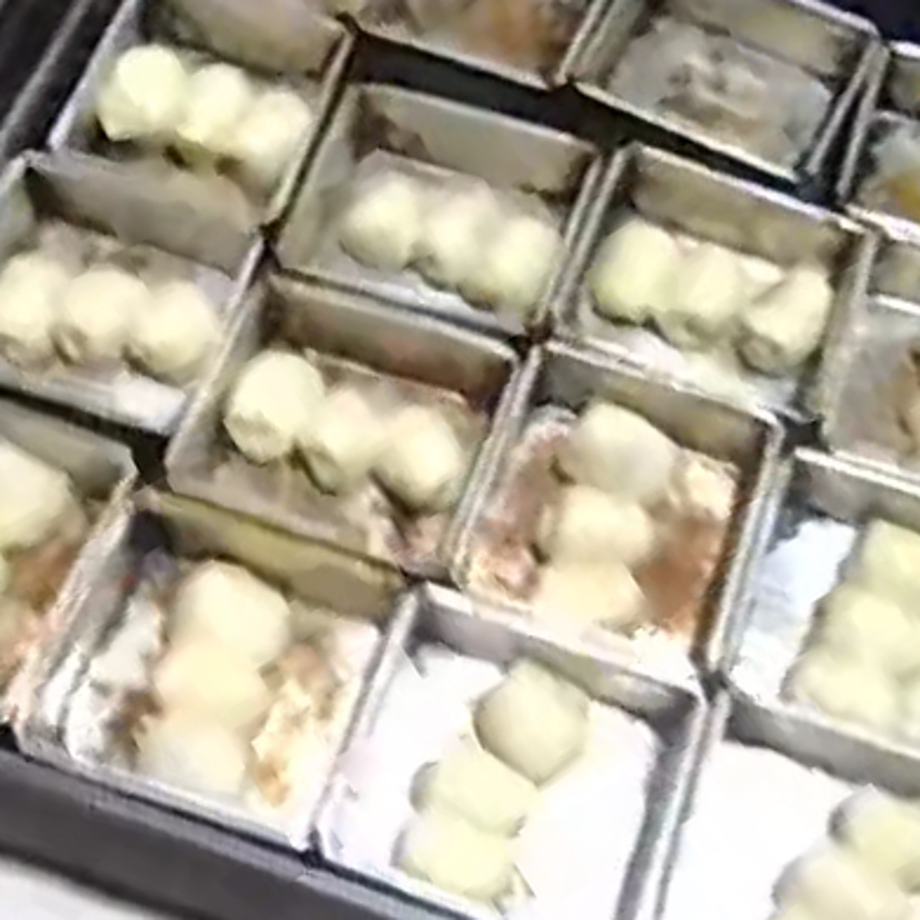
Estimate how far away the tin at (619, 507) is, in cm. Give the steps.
Opposite edges: (658, 376), (560, 632)
Actual size: about 10.2 cm
Size in pixels = sqrt((658 - 560)^2 + (632 - 376)^2) = 274 px
Focal length: about 1470 px
Depth = focal length * actual size / size in pixels = 1470 * 10.2 / 274 = 54.7 cm
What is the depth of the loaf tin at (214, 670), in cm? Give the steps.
Opposite edges: (72, 618), (351, 735)
Actual size: about 10.7 cm
Size in pixels = sqrt((351 - 72)^2 + (735 - 618)^2) = 303 px
Depth = focal length * actual size / size in pixels = 1470 * 10.7 / 303 = 51.9 cm
